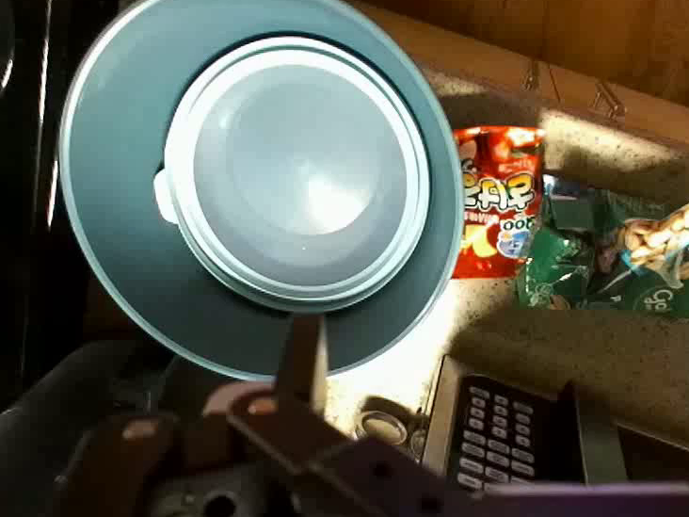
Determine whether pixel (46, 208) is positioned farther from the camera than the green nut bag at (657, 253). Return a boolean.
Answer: True
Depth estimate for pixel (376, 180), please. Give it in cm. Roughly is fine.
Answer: About 56 centimetres
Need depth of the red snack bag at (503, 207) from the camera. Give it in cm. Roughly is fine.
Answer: About 53 centimetres
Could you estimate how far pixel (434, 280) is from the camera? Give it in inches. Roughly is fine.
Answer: About 19 inches
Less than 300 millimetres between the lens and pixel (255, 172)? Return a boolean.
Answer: False
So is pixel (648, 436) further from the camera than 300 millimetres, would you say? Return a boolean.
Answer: True
